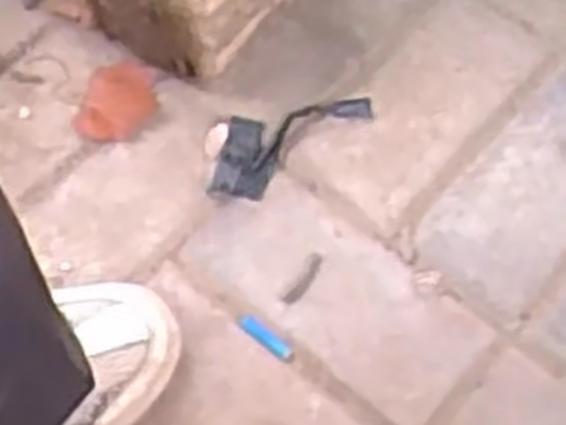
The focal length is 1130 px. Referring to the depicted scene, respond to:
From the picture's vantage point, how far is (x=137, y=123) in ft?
2.64

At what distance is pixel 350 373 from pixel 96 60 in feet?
0.99

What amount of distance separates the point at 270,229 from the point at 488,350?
163 millimetres

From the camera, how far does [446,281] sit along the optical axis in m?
0.74

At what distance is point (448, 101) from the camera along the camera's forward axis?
806 millimetres

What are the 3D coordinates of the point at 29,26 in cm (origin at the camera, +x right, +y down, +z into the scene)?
(-19.3, -14.1, 85.2)

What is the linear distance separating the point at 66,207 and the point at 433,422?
283 mm

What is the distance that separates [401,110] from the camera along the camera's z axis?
0.80 metres

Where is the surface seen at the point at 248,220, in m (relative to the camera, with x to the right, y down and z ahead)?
(-0.023, 0.005, 0.767)

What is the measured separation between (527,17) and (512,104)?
8.4cm

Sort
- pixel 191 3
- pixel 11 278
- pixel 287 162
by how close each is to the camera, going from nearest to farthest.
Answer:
pixel 11 278, pixel 191 3, pixel 287 162

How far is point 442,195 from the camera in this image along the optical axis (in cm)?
76.8

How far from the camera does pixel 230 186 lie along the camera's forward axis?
2.546ft

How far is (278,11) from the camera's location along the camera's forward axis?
2.762 ft

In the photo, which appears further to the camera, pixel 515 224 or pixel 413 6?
pixel 413 6

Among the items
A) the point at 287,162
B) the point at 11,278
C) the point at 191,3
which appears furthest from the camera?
the point at 287,162

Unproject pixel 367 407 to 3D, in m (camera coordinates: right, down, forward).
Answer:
(0.051, 0.118, 0.695)

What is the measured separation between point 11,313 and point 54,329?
2.99 inches

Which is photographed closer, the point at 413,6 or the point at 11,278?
the point at 11,278

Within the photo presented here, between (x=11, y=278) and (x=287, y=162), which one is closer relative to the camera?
(x=11, y=278)

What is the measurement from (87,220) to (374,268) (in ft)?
0.65

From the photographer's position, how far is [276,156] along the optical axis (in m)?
0.78

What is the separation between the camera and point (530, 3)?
849mm
